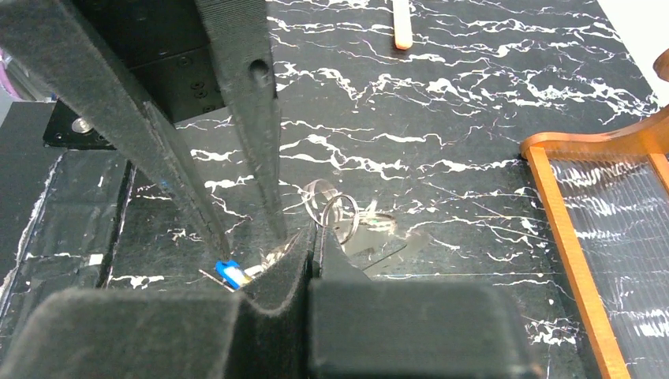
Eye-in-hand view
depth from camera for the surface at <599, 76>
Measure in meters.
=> about 0.513 meters
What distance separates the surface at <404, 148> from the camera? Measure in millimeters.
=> about 400 millimeters
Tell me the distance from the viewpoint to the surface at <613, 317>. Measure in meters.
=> about 0.337 meters
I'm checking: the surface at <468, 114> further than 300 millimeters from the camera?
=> yes
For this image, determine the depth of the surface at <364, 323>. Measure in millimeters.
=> about 31 millimeters
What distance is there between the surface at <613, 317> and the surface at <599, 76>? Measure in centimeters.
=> about 36.9 centimeters
